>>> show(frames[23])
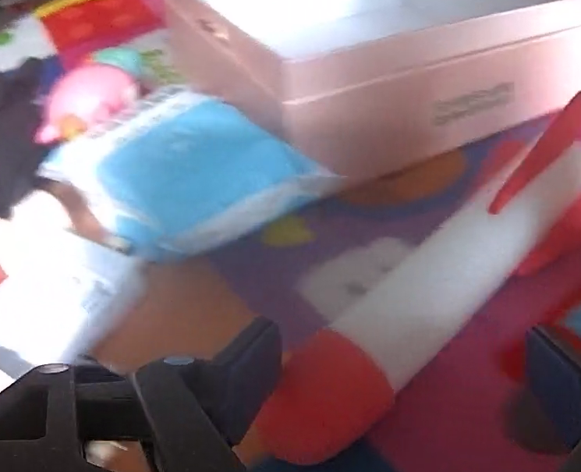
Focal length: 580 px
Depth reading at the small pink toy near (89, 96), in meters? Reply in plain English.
That's 0.267 m.
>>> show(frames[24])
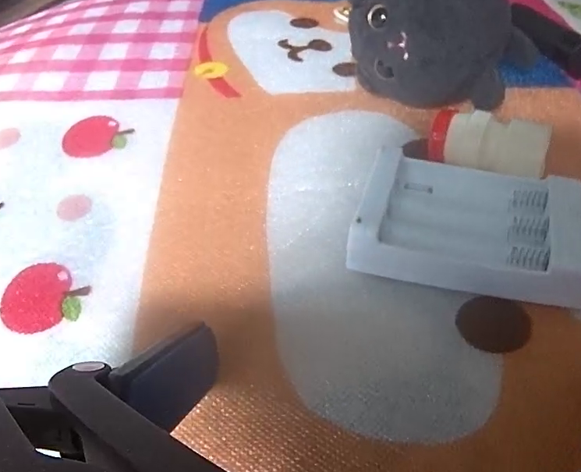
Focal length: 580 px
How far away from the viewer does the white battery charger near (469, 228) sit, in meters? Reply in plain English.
The camera is 0.181 m from the white battery charger near (469, 228).
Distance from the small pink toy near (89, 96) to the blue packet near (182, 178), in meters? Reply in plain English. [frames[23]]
Approximately 0.095 m.
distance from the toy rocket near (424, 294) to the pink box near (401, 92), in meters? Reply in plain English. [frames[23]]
It comes to 0.103 m.
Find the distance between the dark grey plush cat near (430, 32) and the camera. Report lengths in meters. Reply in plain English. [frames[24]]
I'd estimate 0.208 m.
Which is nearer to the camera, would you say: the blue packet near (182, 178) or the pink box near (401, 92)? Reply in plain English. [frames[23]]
The blue packet.
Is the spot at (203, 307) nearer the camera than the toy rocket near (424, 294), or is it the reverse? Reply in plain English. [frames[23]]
The toy rocket near (424, 294), it seems.
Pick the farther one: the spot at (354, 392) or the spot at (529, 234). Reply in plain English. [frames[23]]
That's the spot at (529, 234).
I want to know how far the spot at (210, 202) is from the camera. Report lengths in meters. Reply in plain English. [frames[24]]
0.211 m.
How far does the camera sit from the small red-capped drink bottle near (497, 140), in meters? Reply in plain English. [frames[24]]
0.197 m, roughly.
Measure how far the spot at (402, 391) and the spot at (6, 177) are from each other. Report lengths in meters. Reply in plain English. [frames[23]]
That's roughly 0.186 m.
